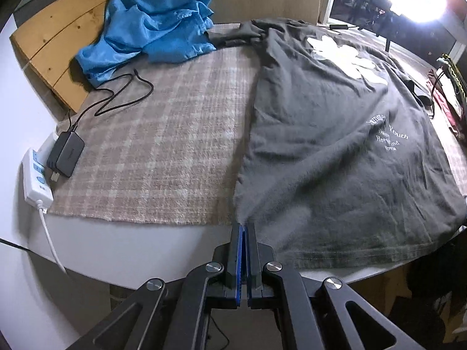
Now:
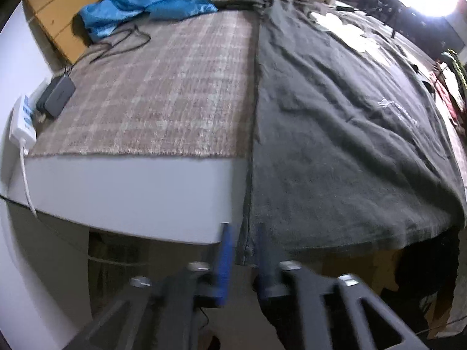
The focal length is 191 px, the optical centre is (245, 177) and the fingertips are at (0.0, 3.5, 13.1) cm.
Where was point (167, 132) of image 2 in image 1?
[189, 201]
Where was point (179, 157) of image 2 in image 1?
[203, 226]
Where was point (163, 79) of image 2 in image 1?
[175, 141]
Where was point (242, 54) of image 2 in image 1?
[247, 105]
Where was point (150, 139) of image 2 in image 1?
[173, 208]
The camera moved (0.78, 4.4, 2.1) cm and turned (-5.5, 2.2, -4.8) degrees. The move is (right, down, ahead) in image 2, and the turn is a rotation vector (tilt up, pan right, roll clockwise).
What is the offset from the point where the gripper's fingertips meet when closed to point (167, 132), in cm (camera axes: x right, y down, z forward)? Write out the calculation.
Same point in image 1: (189, 201)
Lens distortion: too large to triangulate
Estimated depth ~ 16.5 cm
Right of the camera ~ -7.4 cm
Down from the camera ~ -4.2 cm
From the fingertips = (right, down, depth) - fingertips = (-7.4, -4.2, 16.5) - (0.0, 3.5, 13.1) = (-7.4, -7.7, 3.4) cm
Between the fingers? no
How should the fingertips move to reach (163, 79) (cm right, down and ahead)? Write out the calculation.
Same point in image 1: (175, 141)
Lens distortion: too large to triangulate
Estimated depth ~ 19.0 cm
Right of the camera ~ -9.7 cm
Down from the camera ~ -11.6 cm
From the fingertips = (right, down, depth) - fingertips = (-9.7, -11.6, 19.0) - (0.0, 3.5, 13.1) = (-9.7, -15.1, 5.9) cm
Between the fingers? no
